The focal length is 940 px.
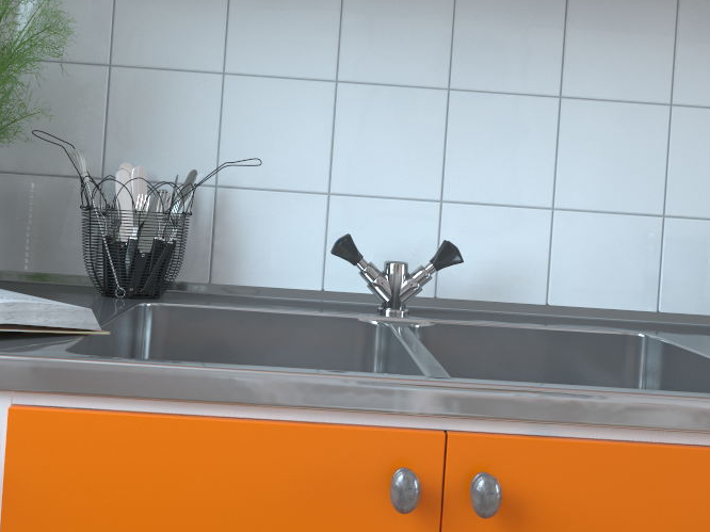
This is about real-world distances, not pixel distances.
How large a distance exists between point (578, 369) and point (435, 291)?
27 cm

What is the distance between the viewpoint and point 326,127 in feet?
5.07

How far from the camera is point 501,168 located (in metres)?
1.57

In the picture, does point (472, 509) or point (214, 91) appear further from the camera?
point (214, 91)

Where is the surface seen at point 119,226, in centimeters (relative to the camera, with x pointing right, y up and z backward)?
(-37, 6, -147)

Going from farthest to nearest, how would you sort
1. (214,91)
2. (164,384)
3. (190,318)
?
(214,91), (190,318), (164,384)

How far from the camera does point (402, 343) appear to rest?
3.92ft

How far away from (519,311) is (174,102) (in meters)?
0.67

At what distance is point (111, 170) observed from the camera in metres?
1.53

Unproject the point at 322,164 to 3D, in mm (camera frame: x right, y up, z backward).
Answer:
(-54, 167, -1552)

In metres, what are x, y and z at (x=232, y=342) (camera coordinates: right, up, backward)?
(-0.18, -0.11, -1.39)

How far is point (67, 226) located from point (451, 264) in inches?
24.7

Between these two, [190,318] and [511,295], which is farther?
[511,295]

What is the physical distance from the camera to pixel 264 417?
91 centimetres

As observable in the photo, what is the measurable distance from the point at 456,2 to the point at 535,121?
24cm

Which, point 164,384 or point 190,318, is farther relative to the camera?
point 190,318

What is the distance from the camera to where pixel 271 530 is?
90 cm

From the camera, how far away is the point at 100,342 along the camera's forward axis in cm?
111

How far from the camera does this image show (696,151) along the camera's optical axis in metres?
1.59

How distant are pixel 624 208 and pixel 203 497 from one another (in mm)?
958

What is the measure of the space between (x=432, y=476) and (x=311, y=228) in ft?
2.34

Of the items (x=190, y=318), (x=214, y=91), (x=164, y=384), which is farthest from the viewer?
(x=214, y=91)

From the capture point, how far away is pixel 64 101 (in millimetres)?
1520
